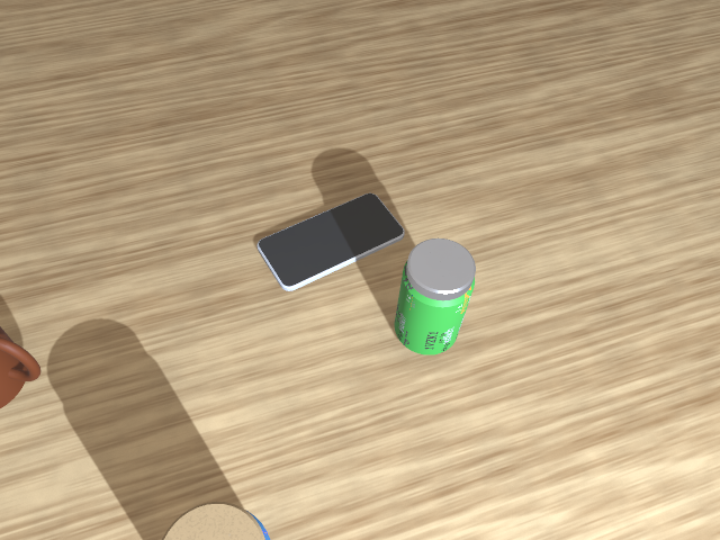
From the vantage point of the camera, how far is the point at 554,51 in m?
0.953

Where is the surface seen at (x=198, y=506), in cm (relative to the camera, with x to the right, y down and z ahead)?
(-10.7, 15.7, 42.4)

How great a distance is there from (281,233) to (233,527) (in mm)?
373

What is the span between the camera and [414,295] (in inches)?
22.67

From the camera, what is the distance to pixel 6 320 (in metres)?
0.657

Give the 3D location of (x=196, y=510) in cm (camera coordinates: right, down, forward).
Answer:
(-10.8, 15.9, 42.2)

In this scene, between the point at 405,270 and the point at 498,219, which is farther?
the point at 498,219

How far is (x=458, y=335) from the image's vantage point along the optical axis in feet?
2.190

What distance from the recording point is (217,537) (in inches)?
16.26

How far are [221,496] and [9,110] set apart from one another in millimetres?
593

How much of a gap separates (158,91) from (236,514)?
631mm

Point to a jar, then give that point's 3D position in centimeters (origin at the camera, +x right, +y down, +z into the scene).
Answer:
(434, 295), at (6.6, 2.2, 56.1)

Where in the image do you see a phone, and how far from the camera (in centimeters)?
[330, 241], 72.2 centimeters

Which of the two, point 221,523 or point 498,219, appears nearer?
point 221,523

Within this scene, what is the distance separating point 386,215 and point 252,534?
0.420m

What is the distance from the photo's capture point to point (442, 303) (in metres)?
0.570

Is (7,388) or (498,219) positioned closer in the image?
(7,388)

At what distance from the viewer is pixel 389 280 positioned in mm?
704

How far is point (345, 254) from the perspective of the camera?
0.712 m
